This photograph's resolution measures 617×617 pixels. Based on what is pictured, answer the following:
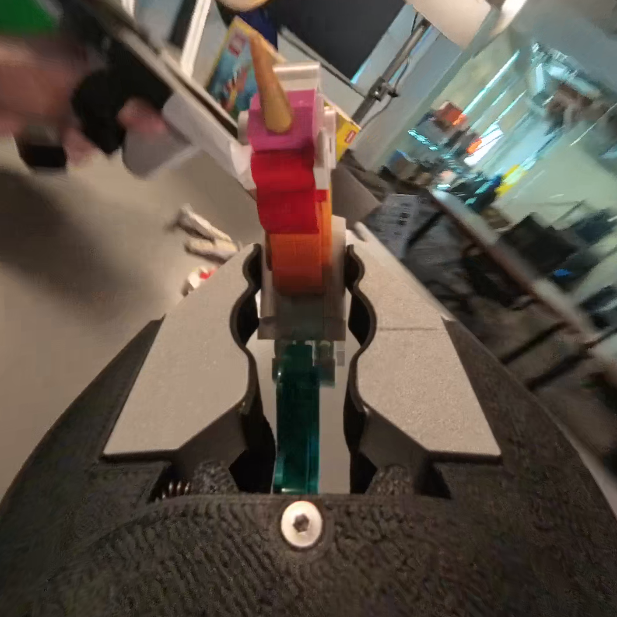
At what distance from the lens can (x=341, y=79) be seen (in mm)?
3985

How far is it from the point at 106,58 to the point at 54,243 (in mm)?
118

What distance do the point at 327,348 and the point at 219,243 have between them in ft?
0.717

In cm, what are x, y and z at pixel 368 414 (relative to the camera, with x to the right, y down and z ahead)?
(1.2, 2.0, 7.2)

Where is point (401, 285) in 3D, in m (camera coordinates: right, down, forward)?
(0.029, -0.008, 0.109)

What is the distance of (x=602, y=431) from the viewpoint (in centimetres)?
322.5

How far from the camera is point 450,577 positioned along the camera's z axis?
48 millimetres

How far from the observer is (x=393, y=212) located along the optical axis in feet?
8.025

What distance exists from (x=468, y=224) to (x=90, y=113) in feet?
7.708

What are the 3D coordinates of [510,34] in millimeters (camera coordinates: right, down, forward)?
(2812, -3841, 4620)

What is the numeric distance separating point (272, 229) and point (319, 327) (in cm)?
3.6

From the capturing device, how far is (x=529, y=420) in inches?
2.80

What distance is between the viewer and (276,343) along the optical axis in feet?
0.396

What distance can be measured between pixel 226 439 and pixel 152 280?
20.9cm

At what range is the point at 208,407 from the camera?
2.88 inches

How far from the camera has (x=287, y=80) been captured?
9.4 centimetres

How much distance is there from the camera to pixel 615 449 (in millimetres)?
1692
